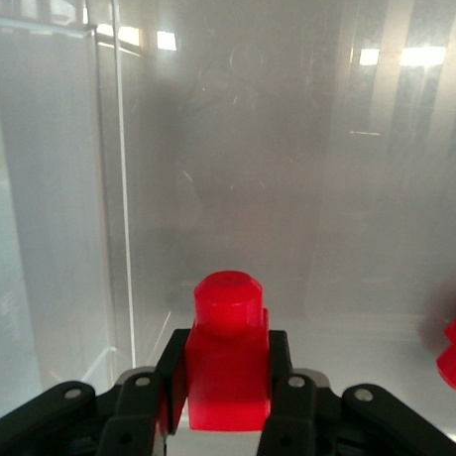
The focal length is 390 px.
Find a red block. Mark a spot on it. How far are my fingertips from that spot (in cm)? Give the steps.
Where the fingertips would meet: pixel (228, 367), depth ~ 16.4 cm
Red block: pixel (227, 352), depth ~ 13.8 cm
Ahead = object depth - fingertip depth = 13.8 - 16.4 = -2.6 cm
Right of the fingertips ~ 0.1 cm
Down from the fingertips ~ -1.5 cm
Distance = sqrt(ahead**2 + right**2 + down**2) = sqrt((-2.6)**2 + 0.1**2 + (-1.5)**2) = 3.0 cm
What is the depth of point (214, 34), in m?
0.188
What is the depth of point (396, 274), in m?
0.231
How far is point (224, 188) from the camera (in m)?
0.215
